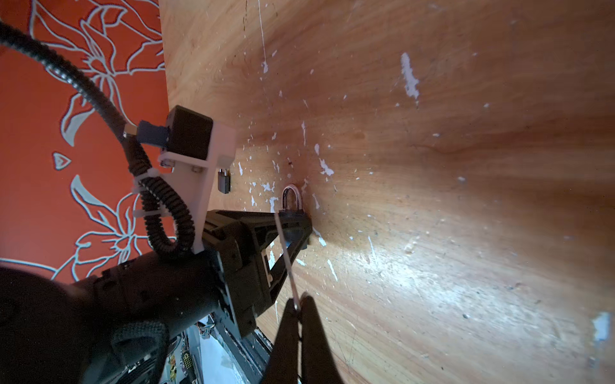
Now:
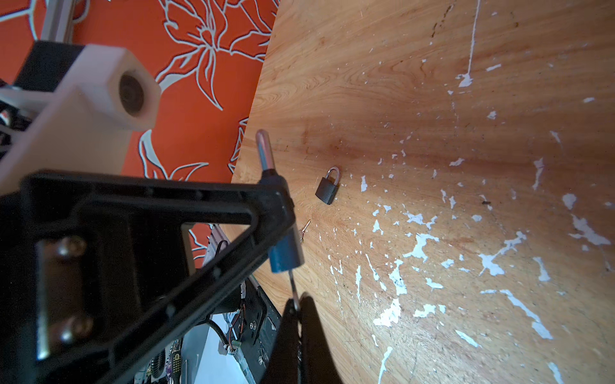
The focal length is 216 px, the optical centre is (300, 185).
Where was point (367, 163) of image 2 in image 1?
[238, 151]
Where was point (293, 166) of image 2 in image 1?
hidden
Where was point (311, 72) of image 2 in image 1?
[194, 76]
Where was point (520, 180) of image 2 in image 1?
[299, 140]
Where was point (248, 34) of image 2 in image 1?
[141, 47]
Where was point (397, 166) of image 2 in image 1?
[251, 149]
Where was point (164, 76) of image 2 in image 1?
[69, 120]
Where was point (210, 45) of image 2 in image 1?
[105, 73]
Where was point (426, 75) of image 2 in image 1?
[248, 66]
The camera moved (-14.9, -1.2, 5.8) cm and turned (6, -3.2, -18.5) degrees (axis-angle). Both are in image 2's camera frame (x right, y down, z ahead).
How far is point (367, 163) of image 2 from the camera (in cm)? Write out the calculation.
Same point in image 1: (238, 151)
Lens distortion: small
Corrected for the turn = (238, 151) rotated by (-6, 3.2, 18.5) degrees = (261, 158)
Shift in x = 261 - 367 = -106 px
Pixels from centre = 261 - 300 = -39 px
Depth = (focal length * move right - pixels from centre * move ahead) / shift = (216 * (-14.9) - (-39) * 5.8) / (-106) = (-3218.4 - (-226.2)) / (-106) = -2992.2 / (-106) = 28.2 cm
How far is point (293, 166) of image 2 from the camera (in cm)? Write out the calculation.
Same point in image 1: hidden, so can't triangulate
Estimated depth: about 41.5 cm
